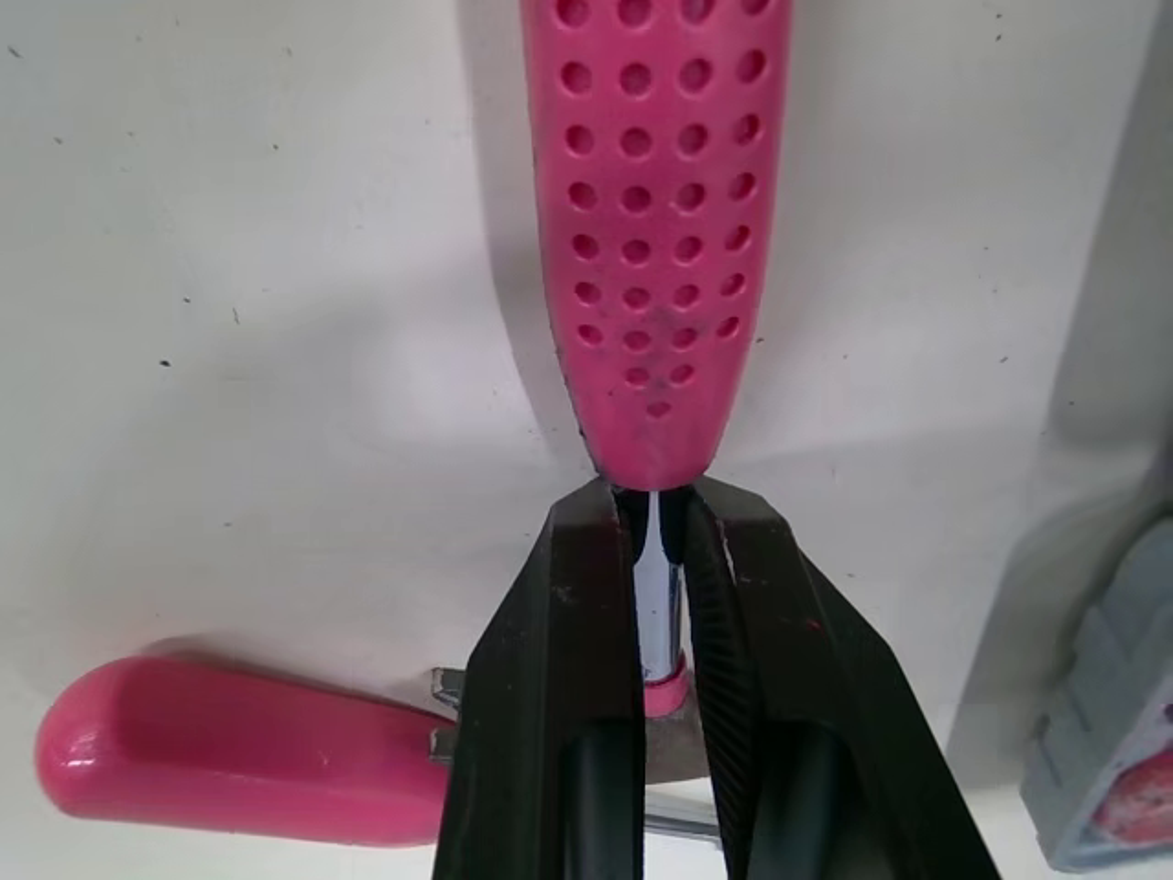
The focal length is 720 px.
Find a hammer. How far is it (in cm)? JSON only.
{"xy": [658, 220], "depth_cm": 6.5}
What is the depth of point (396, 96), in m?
0.070
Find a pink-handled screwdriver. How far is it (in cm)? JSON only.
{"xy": [222, 752], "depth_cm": 10.7}
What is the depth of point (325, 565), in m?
0.106
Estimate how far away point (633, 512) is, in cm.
9.1
